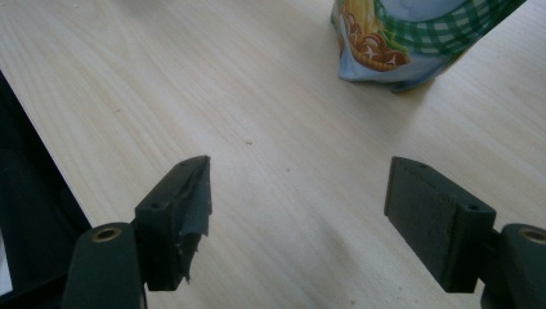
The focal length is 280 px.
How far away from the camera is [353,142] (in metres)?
0.159

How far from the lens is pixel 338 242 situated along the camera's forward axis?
0.426ft

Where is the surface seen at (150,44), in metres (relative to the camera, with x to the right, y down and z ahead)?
(-0.080, -0.073, 0.183)

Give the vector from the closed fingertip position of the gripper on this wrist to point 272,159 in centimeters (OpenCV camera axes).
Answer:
(-0.9, -0.6, 3.6)

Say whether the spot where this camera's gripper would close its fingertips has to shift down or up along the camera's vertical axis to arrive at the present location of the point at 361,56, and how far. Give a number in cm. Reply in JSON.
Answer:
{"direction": "up", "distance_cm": 6.6}

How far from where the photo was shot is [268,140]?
0.154 metres

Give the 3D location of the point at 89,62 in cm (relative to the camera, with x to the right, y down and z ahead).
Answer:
(-11.3, -5.8, 17.2)

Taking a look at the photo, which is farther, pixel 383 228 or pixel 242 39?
pixel 242 39

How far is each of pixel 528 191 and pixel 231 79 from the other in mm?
181

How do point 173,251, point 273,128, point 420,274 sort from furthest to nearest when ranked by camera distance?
point 273,128 > point 420,274 > point 173,251

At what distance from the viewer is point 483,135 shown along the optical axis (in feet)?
0.555

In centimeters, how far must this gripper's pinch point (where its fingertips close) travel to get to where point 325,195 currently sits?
3.6

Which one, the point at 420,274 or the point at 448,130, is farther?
the point at 448,130

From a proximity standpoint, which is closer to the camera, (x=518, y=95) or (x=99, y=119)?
(x=99, y=119)

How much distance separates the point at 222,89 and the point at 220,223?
0.268 feet

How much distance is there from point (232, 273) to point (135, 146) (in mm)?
82

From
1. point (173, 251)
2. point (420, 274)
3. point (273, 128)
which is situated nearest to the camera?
point (173, 251)

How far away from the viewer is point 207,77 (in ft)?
0.567

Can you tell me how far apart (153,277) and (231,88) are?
126mm

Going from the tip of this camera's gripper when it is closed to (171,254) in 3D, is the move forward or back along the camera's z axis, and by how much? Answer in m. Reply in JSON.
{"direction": "back", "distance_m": 0.048}

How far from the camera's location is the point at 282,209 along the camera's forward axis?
0.445 ft

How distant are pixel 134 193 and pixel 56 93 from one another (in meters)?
0.083

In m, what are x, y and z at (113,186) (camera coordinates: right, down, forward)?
(-0.076, 0.015, 0.134)

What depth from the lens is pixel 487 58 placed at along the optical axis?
0.208 m

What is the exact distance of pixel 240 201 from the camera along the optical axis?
0.445ft

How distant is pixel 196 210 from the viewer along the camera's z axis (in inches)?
3.17

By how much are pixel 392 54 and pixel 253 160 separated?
93 millimetres
